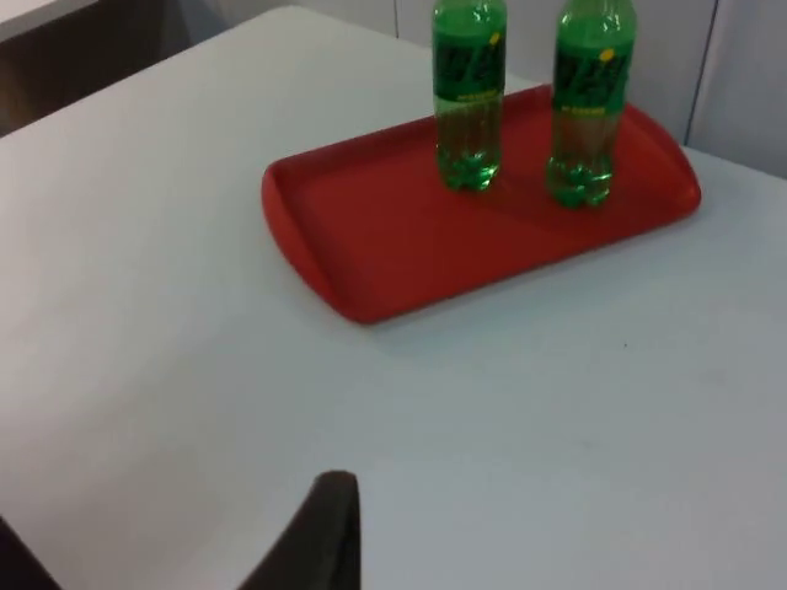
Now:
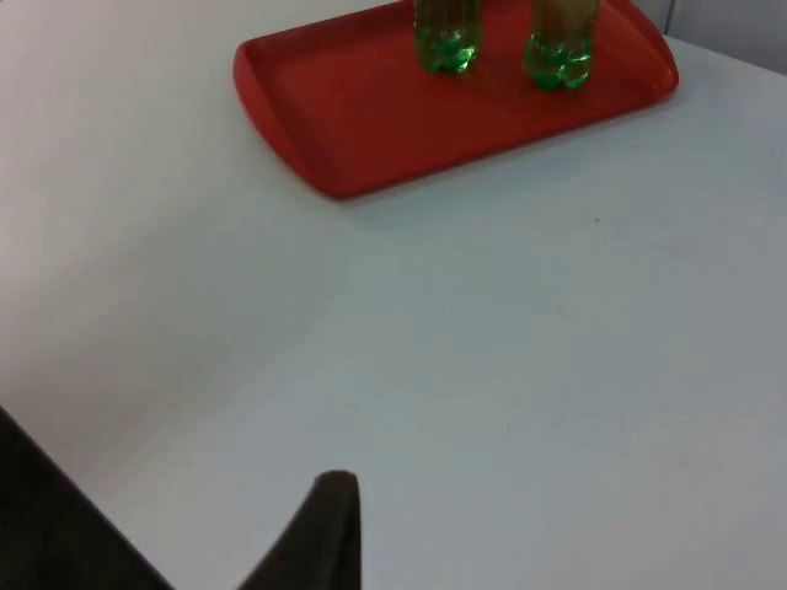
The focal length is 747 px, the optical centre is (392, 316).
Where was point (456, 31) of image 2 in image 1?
[477, 151]
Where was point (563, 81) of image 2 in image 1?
[585, 199]
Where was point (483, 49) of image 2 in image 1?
[504, 166]
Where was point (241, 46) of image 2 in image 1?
[269, 167]
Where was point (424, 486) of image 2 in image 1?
out of view
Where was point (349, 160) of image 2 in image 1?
[374, 283]
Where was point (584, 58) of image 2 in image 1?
[605, 176]
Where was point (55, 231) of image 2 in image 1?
[85, 362]
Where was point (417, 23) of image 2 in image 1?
[439, 145]
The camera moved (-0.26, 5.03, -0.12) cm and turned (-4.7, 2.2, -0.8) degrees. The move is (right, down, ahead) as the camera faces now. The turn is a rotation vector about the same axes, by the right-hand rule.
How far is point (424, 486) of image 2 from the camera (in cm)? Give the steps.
Match in image 1: out of view, so can't triangulate
Estimated depth ≈ 42.6 cm
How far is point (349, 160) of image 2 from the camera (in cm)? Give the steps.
Match in image 1: (374, 283)
Lens distortion: small
Corrected for the turn = (374, 283) rotated by (4.7, -2.2, 0.8) degrees = (346, 221)
Parallax in y = 221 - 160 = 61 px
Pixels from centre = 221 - 316 = -95 px
Depth = (focal length · move down - pixels from centre · move ahead) / parallax = (747 · 5.03 - (-95) · (-0.12)) / 61 = (3757.41 - 11.4) / 61 = 3746.01 / 61 = 61.4 cm
